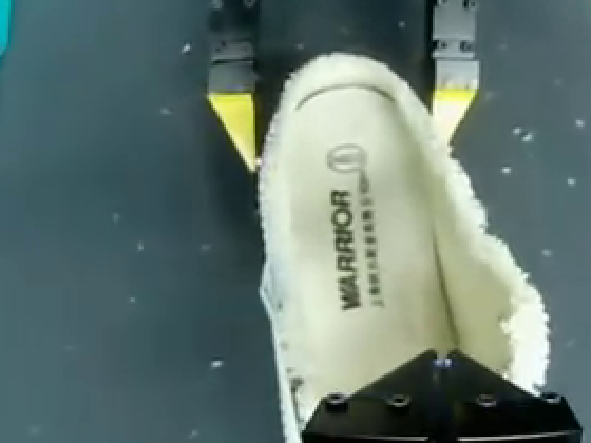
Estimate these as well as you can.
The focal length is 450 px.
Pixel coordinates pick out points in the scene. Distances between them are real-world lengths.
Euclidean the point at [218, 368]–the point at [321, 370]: 2.2 inches
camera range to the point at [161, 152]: 8.9 inches
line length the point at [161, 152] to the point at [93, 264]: 2.7 inches
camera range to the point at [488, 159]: 8.6 inches
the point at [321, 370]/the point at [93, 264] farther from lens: the point at [93, 264]
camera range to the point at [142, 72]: 9.1 inches
